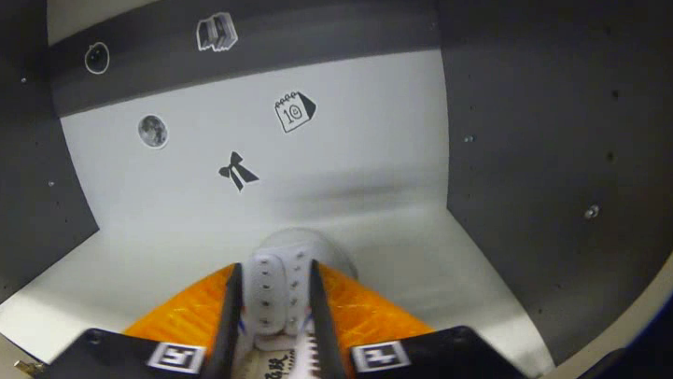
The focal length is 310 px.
Tell me how far into the scene the spot at pixel (165, 40) sits, measured from the camera. [inches] Number only.

9.2

Tell me the distance from the viewpoint to the spot at pixel (130, 200). [inches] Number only.

12.8

Let me know the depth of the spot at pixel (364, 120). [inches] Number only.

11.4

Compute the depth of the spot at pixel (240, 186) in camera coordinates. [inches] Number only.

12.6

depth from camera for the spot at pixel (483, 102)
[inches] Number only.

8.4

how far away is the spot at pixel (115, 216) from the camera in this shot
[inches] Number only.

13.3

Quick one: depth of the spot at pixel (425, 96) (inches)? Number only.

11.1

Could you work out the distance between the spot at pixel (115, 216) and the spot at pixel (483, 102) (inches)? Number only.

18.3

